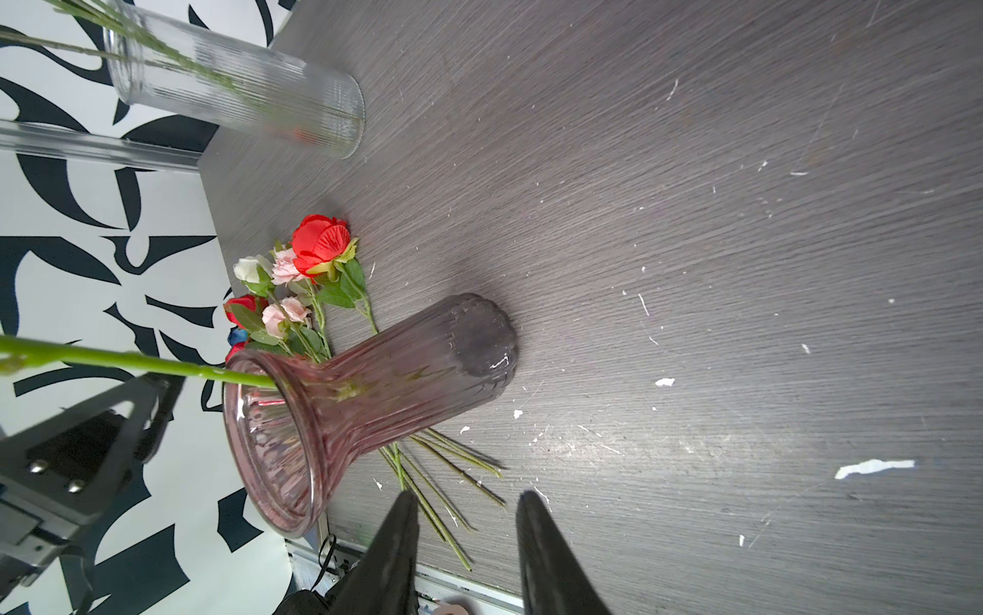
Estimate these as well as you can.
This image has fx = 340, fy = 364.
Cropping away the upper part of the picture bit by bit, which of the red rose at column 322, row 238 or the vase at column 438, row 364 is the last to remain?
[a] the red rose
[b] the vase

[b] the vase

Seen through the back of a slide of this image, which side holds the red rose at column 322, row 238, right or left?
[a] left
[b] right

[b] right

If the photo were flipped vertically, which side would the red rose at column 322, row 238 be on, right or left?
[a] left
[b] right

[a] left

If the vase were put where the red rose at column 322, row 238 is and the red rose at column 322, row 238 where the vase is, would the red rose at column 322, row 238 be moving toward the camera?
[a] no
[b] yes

[b] yes

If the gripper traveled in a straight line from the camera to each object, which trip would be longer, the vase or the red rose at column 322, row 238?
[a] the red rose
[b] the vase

[a] the red rose

